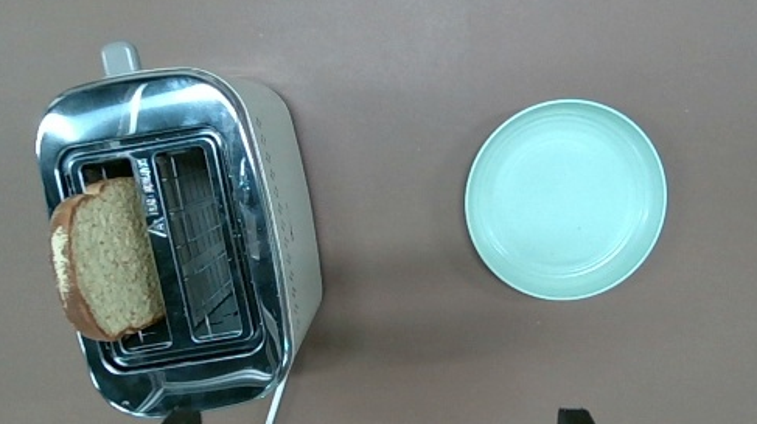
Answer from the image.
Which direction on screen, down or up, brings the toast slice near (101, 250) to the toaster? up
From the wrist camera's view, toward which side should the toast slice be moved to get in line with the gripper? right
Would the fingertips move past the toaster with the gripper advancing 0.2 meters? No
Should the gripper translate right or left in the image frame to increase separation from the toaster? right
